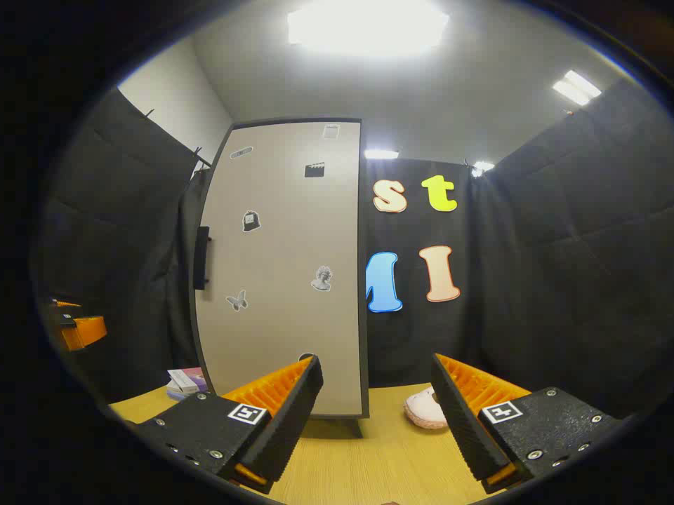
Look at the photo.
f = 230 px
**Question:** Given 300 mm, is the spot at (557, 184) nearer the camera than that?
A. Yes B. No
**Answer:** B

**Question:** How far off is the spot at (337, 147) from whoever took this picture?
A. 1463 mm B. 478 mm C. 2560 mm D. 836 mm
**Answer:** B

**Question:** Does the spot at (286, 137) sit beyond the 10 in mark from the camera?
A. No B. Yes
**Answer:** B

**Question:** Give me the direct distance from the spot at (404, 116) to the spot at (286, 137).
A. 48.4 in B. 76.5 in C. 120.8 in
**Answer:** B

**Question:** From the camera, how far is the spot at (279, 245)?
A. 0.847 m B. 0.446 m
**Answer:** B

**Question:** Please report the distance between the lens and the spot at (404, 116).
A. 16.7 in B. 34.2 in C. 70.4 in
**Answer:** C

